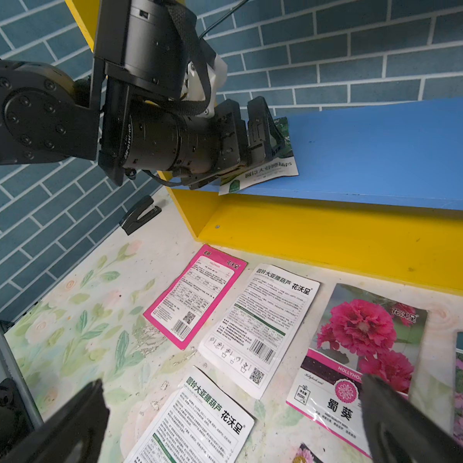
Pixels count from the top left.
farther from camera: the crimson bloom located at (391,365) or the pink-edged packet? the pink-edged packet
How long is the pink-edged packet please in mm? ~173 millimeters
